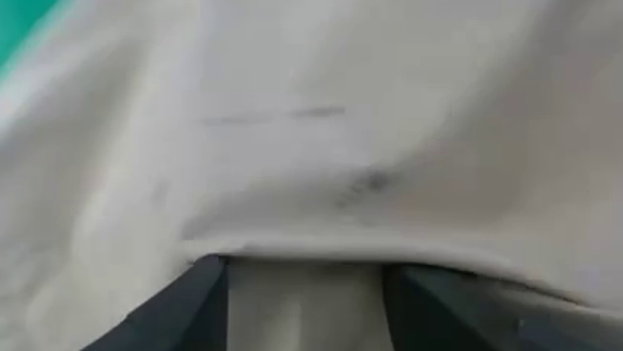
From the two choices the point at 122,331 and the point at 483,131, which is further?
the point at 483,131

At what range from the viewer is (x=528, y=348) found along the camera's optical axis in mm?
67

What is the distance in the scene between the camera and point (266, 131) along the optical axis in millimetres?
129

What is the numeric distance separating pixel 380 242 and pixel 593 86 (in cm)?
7.3

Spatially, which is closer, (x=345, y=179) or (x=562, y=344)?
(x=562, y=344)

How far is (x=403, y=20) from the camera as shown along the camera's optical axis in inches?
5.46

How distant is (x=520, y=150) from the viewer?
12.6 cm

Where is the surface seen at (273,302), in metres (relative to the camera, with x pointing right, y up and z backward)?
(-0.009, -0.029, -0.112)

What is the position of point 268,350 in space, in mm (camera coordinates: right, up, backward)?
(-10, -40, -112)

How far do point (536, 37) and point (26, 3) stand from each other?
29.2cm

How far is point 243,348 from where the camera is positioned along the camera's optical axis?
11.3cm

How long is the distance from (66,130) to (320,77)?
0.091 meters

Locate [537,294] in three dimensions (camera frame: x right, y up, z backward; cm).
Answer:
(4.4, -2.4, -10.2)

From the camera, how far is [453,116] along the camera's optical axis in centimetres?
12.2

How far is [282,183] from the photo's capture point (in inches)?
4.67

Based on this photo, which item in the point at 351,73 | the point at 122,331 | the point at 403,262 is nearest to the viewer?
the point at 122,331

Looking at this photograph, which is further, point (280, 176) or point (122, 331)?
point (280, 176)

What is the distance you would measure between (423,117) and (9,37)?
0.909 feet

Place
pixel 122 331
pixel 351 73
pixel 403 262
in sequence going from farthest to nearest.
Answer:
pixel 351 73 > pixel 403 262 > pixel 122 331

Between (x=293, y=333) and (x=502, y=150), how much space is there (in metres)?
0.066

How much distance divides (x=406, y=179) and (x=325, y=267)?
0.028 meters

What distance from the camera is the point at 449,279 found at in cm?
9.1

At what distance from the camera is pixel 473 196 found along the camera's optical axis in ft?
0.393
